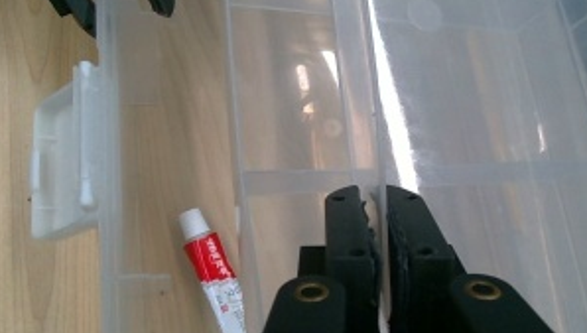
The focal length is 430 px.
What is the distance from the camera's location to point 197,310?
25.8 centimetres

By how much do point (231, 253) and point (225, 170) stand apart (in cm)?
5.5

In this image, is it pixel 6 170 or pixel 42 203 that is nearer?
pixel 42 203

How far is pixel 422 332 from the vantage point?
0.245ft

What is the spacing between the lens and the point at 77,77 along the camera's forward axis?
7.34 inches

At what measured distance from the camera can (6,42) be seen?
0.286 m

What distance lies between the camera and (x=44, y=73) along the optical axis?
28.4cm

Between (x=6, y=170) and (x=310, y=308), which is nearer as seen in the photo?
(x=310, y=308)

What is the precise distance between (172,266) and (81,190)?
107 mm

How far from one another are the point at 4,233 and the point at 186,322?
111mm

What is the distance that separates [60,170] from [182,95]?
107mm

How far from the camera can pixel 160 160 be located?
0.283 meters

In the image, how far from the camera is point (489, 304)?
6.3 centimetres

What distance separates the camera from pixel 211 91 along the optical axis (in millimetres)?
306

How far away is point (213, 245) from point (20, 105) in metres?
0.145

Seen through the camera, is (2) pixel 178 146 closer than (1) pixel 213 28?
Yes

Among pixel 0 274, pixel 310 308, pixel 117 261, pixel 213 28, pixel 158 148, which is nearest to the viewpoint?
pixel 310 308

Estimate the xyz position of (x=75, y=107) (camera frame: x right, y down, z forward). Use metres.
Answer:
(-0.086, -0.023, 0.181)

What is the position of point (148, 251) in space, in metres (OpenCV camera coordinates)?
(-0.086, 0.051, 0.263)

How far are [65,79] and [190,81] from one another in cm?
7.5

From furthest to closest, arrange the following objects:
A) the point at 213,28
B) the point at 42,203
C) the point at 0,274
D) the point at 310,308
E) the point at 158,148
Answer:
the point at 213,28 > the point at 158,148 > the point at 0,274 > the point at 42,203 > the point at 310,308

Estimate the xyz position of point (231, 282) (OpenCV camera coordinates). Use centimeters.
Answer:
(-3.5, 6.7, 24.7)

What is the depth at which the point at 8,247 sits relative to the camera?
248mm
